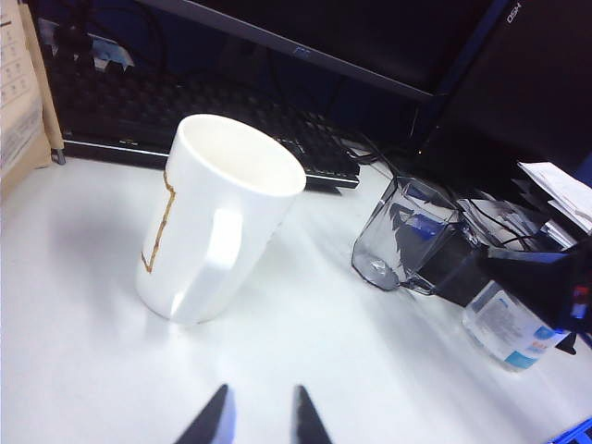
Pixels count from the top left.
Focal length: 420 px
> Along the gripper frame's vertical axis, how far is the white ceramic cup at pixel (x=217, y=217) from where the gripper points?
Move 0.029 m down.
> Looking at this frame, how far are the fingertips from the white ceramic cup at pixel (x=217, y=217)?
Estimated at 0.144 m.
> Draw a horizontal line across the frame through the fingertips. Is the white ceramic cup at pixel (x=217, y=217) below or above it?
The white ceramic cup at pixel (x=217, y=217) appears above the fingertips in the frame.
